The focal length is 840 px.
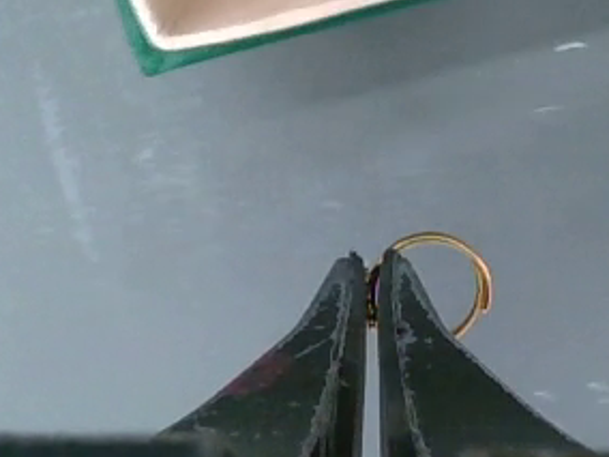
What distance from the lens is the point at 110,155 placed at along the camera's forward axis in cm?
19.8

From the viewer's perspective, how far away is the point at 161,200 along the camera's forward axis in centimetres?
20.3

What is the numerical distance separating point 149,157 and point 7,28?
0.04m

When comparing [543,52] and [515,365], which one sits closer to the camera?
[543,52]

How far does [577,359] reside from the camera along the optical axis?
0.23m

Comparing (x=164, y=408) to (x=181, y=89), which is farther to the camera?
(x=164, y=408)

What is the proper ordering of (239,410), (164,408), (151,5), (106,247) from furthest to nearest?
(164,408)
(106,247)
(151,5)
(239,410)

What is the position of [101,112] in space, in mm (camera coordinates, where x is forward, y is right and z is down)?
(193, -45, -26)

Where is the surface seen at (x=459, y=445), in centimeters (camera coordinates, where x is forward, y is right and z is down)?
(7.4, 1.4, 1.9)

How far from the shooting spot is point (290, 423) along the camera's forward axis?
0.08m

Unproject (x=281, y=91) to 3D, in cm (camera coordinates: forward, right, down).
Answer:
(19.2, -0.5, -3.1)

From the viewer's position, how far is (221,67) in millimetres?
189

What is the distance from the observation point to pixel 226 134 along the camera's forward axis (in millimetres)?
196

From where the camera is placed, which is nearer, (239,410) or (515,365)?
(239,410)

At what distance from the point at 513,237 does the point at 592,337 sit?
40mm

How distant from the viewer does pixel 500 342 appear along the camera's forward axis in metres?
0.22

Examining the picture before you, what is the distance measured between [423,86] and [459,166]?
2.2 cm

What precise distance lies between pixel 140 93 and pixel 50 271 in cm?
5.0

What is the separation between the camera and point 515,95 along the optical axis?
0.636 feet

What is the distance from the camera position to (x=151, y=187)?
0.20m

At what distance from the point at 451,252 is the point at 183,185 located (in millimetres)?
68

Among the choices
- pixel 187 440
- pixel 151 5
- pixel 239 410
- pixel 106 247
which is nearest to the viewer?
pixel 187 440

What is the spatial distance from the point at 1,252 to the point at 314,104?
0.269 feet
